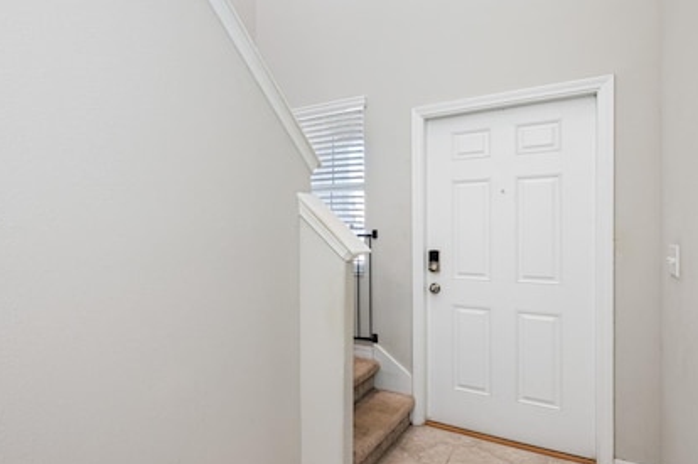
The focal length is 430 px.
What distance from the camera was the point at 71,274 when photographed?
95 cm

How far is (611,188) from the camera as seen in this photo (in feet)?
8.20

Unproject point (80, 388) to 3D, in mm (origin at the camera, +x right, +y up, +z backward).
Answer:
(-683, -398, -975)

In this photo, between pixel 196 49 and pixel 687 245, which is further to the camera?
pixel 687 245

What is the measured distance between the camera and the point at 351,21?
309 centimetres

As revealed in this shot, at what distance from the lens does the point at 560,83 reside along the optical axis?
2.58 metres

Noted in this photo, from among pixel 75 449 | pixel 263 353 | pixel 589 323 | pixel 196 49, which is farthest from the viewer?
pixel 589 323

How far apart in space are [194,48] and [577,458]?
2.85 m

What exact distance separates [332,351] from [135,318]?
953mm

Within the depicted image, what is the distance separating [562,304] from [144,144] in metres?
2.42

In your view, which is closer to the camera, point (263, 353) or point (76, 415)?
point (76, 415)

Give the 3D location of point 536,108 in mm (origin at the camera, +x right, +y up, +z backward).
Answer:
(1036, 706, -2703)

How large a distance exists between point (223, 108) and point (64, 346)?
921 millimetres

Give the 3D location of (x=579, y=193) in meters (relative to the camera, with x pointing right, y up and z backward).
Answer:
(1.22, 0.21, -2.63)

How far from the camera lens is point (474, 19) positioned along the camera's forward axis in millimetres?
2767

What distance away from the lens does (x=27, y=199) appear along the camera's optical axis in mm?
856

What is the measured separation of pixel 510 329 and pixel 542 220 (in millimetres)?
676

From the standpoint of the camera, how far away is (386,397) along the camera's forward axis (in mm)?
2863

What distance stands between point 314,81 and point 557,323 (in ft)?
7.39

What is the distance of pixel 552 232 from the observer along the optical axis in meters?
2.68

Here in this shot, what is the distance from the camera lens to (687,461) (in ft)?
5.88

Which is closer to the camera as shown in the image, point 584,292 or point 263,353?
point 263,353

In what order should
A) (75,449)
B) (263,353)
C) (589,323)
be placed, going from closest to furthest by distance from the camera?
(75,449)
(263,353)
(589,323)
